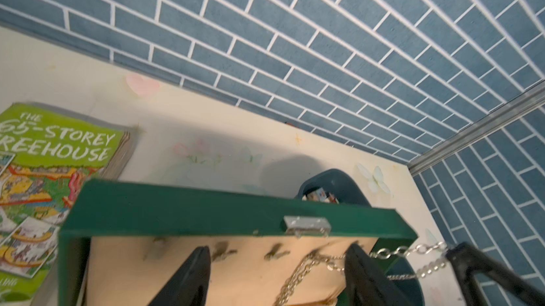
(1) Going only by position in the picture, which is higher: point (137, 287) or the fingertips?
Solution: the fingertips
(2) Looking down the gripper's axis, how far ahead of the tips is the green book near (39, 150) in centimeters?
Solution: 14.0
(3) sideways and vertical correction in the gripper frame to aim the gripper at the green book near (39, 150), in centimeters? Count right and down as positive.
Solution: -25.9, 4.3
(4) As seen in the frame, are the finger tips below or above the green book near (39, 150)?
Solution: below
